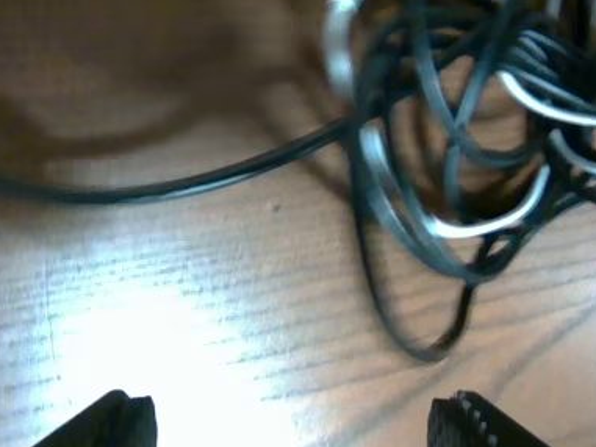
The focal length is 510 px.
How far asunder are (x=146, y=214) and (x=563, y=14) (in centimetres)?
16.1

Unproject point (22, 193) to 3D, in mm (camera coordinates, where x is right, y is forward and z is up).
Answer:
(-67, 123, 7)

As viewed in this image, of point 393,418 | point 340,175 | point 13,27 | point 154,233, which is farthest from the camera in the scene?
point 393,418

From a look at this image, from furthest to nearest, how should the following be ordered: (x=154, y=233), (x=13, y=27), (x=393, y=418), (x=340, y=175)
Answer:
(x=393, y=418) → (x=340, y=175) → (x=154, y=233) → (x=13, y=27)

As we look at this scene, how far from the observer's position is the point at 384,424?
195 millimetres

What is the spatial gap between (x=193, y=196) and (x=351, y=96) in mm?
56

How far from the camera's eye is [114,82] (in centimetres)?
12.6

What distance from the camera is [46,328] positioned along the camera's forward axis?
5.24 inches

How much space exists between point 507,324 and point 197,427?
5.20 inches

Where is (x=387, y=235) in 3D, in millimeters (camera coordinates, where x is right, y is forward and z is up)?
(30, 173, -4)

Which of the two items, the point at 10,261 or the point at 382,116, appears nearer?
the point at 10,261

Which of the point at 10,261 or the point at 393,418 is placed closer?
the point at 10,261

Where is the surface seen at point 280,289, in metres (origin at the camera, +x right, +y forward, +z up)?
(-0.006, 0.161, -0.021)

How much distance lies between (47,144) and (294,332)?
9.2 centimetres

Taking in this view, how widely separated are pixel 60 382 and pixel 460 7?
6.46 inches

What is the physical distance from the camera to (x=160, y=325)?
146mm

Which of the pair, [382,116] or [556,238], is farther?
[556,238]

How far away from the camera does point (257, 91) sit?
142 millimetres

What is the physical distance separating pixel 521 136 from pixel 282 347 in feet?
0.38

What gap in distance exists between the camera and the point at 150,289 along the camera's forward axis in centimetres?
14.3

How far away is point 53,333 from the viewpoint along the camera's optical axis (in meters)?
0.13

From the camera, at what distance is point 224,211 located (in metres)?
0.15

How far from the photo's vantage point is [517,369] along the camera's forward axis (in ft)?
0.73
